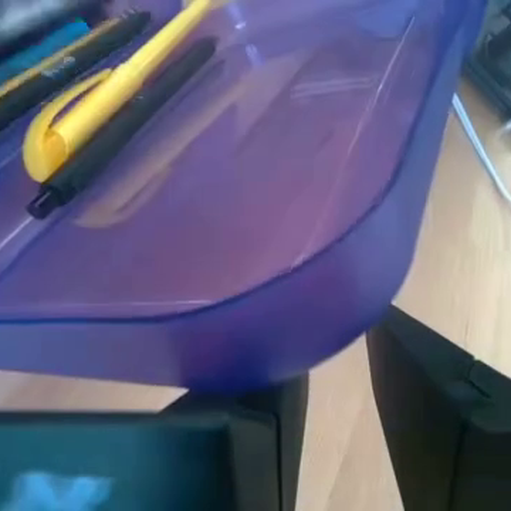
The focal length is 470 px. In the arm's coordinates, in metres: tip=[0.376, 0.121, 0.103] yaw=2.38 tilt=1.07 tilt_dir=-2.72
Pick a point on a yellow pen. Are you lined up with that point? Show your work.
Yellow pen: pixel (107, 92)
Spot straight below the gripper: (162, 429)
Error right in the picture ~ -0.061 m
Error up in the picture ~ 0.108 m
Picture right, in the arm's axes = (cos(yaw), sin(yaw)) = (cos(2.38), sin(2.38)) = (-0.724, 0.690)
Picture up, in the arm's axes = (-sin(yaw), cos(yaw)) = (-0.690, -0.724)
Move = error right * picture right + error up * picture up = -0.061 * (-0.724, 0.690) + 0.108 * (-0.690, -0.724) = (-0.030, -0.120) m
New position = tip + move = (0.376, 0.121) + (-0.030, -0.120) = (0.346, 0.001) m
Length of the move = sqrt((-0.030)**2 + (-0.120)**2) = 0.124 m
Lined up (within 0.02 m)? 0.124 >= 0.02, so no
